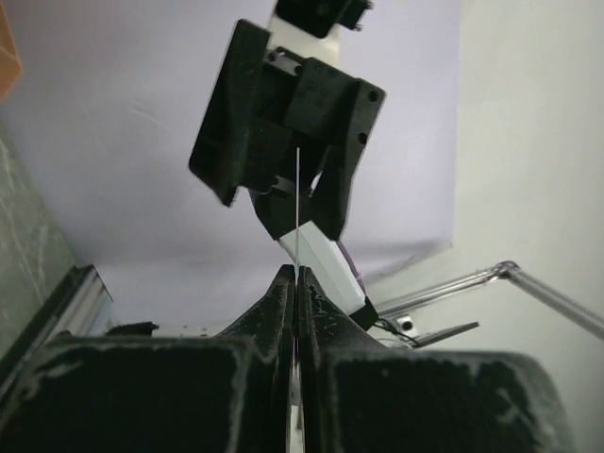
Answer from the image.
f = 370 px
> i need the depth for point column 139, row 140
65.9cm
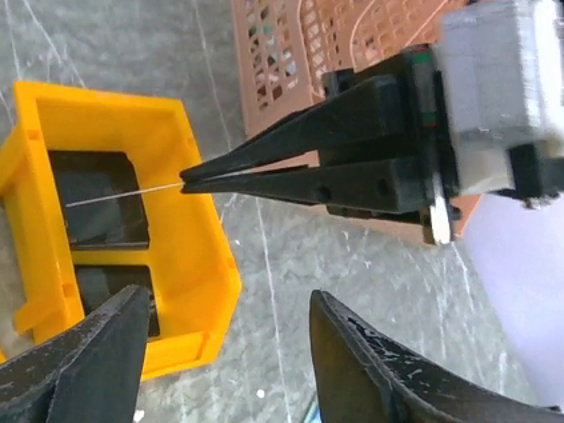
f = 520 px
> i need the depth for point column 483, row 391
9.0cm
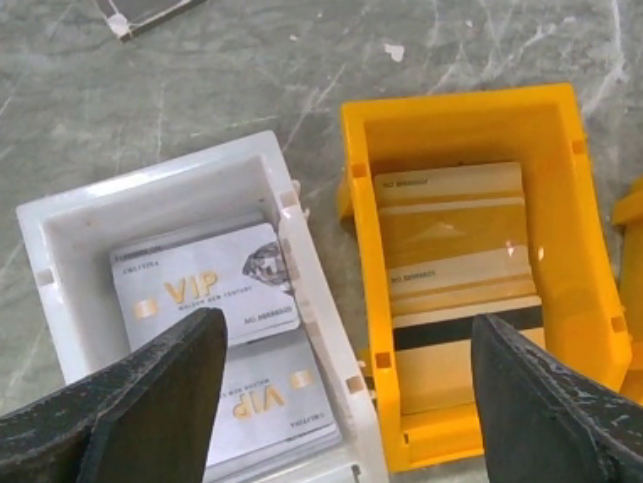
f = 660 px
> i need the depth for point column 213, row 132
39.2cm
